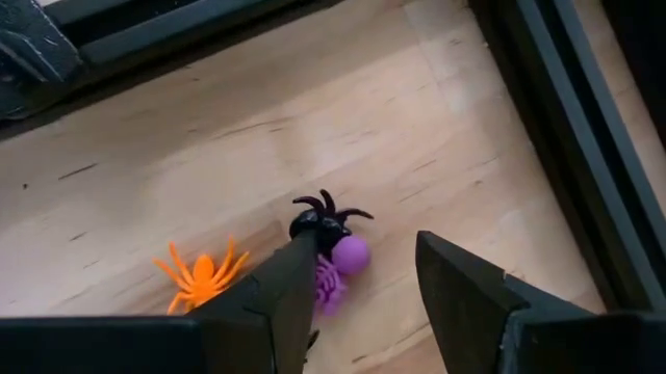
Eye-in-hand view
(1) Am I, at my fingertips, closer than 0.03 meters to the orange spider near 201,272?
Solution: no
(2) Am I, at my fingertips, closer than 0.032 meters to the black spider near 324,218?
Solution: yes
